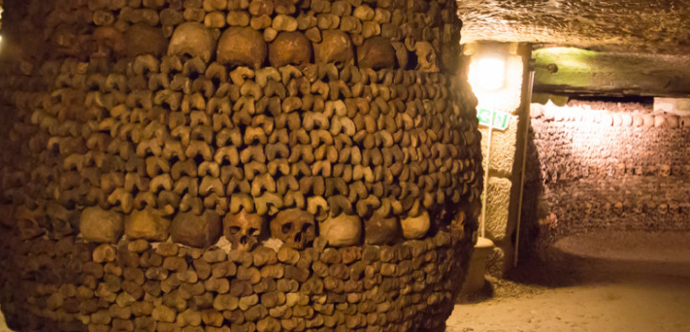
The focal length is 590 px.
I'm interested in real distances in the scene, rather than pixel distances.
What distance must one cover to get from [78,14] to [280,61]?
645mm

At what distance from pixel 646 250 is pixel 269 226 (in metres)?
6.51

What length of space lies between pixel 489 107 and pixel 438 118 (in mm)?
3167

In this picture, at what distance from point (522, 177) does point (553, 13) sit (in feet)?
6.99

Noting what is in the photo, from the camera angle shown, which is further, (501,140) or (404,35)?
(501,140)

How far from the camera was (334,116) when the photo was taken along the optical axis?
179 centimetres

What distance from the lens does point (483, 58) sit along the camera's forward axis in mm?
4918

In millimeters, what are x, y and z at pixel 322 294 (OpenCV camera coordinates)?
(-68, 392, 1811)

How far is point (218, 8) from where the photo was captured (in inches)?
69.3

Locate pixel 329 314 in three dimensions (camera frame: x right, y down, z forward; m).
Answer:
(-0.05, 0.46, 1.83)

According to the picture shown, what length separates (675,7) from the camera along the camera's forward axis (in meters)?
3.20

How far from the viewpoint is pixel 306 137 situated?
175cm

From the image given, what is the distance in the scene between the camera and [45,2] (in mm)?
1900

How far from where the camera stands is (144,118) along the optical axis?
1737mm

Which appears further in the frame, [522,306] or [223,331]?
[522,306]

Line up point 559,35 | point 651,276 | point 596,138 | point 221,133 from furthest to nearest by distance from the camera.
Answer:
point 596,138 → point 651,276 → point 559,35 → point 221,133

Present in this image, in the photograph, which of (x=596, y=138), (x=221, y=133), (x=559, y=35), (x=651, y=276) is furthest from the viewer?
(x=596, y=138)

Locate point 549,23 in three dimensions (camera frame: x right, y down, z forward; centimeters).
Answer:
(133, -93, 386)

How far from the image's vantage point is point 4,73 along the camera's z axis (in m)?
1.99

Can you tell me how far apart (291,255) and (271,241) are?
0.09 m

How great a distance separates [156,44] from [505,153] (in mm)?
3772

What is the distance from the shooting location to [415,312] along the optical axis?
198 centimetres

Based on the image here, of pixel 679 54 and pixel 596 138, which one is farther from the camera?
pixel 596 138
